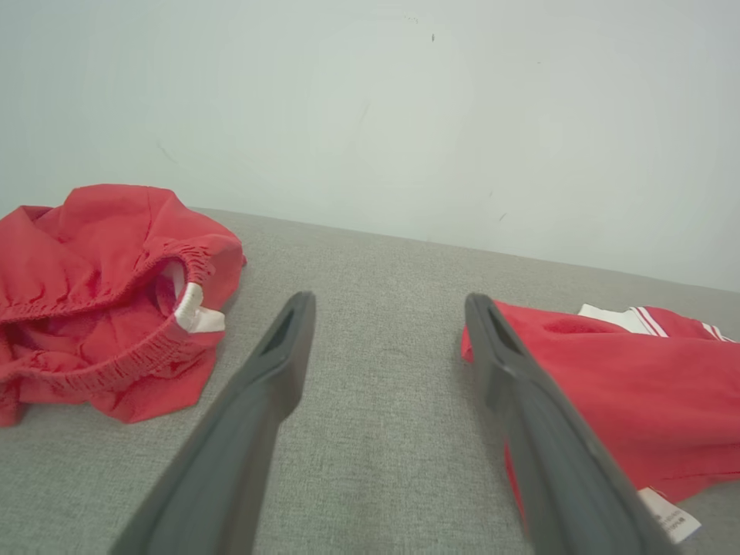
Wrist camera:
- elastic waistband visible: yes
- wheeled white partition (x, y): no wheeled white partition in view
